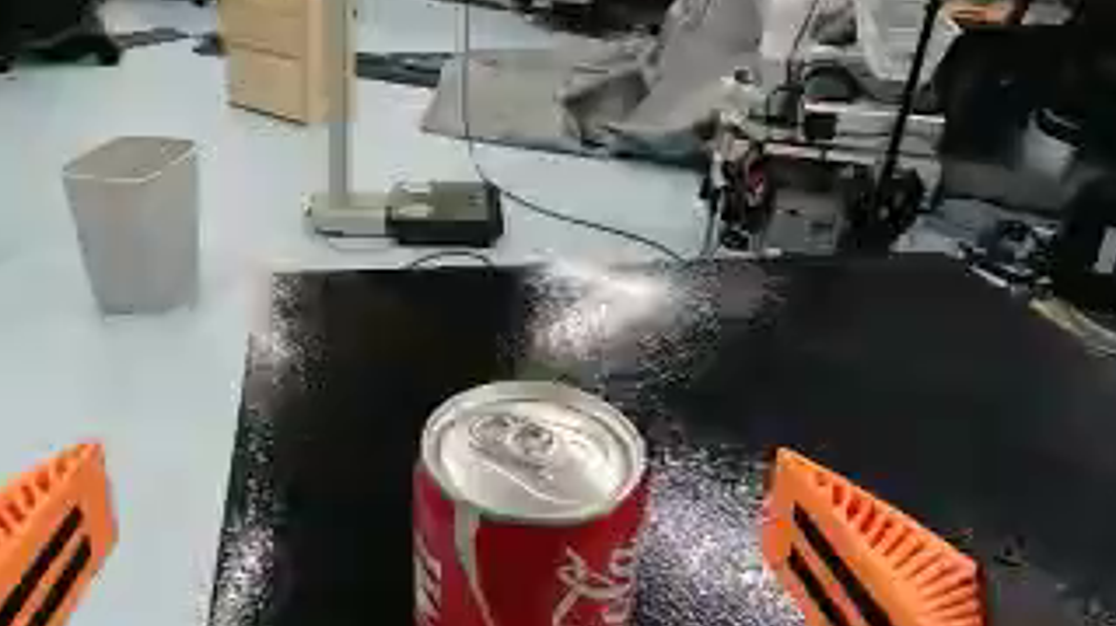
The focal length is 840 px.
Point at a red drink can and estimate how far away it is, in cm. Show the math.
Pixel: (526, 620)
Opposite edges: (414, 596), (634, 596)
Apparent size = 634 − 414 = 220 px
True size ≈ 5.6 cm
Depth = focal length × true size / apparent size = 840 × 5.6 / 220 = 21.4 cm
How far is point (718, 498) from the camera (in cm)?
35.8
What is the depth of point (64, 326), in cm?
206.5
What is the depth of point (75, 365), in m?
1.908
